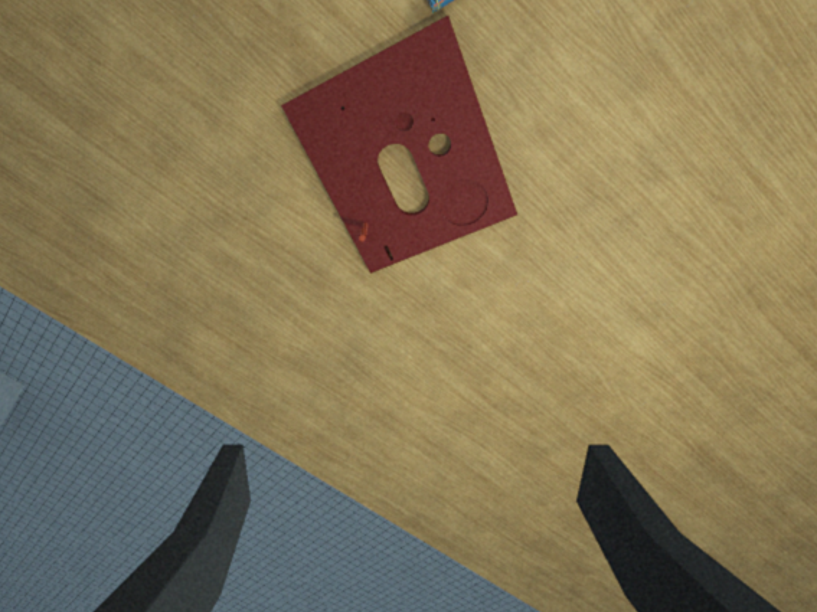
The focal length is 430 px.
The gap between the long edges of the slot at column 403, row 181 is 0.038 m.
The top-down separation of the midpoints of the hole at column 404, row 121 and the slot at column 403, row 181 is 0.061 m.
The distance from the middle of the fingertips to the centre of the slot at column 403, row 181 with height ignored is 0.027 m.
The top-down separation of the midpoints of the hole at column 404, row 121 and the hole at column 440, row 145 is 0.044 m.
